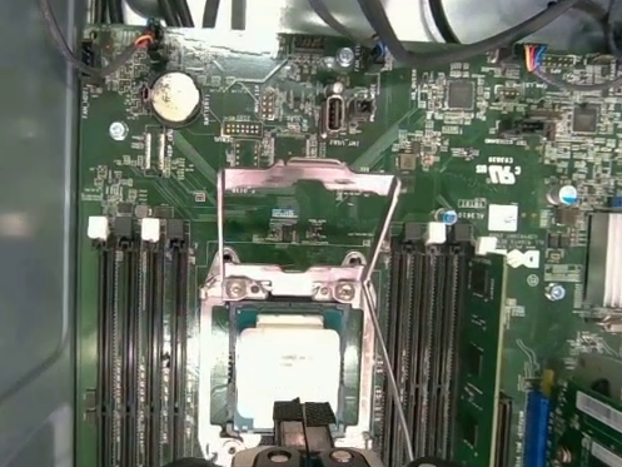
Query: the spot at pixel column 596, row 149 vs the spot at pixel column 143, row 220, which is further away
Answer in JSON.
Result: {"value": "spot at pixel column 596, row 149"}
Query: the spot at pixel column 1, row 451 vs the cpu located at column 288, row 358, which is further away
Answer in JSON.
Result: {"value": "cpu located at column 288, row 358"}
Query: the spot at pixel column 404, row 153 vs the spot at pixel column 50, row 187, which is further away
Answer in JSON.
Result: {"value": "spot at pixel column 404, row 153"}
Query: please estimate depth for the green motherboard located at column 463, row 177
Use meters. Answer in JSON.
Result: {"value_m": 0.225}
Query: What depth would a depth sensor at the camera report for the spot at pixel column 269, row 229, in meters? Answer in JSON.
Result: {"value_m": 0.214}
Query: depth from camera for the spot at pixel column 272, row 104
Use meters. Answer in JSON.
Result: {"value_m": 0.212}
